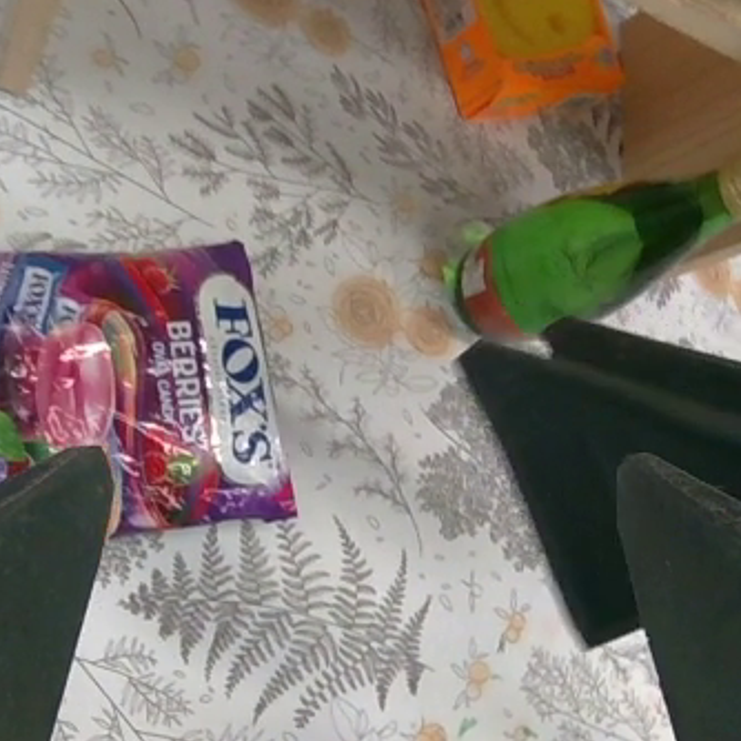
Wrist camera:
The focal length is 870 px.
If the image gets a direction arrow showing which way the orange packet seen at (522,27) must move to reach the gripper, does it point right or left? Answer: left
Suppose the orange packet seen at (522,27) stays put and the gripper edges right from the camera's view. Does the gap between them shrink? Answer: yes
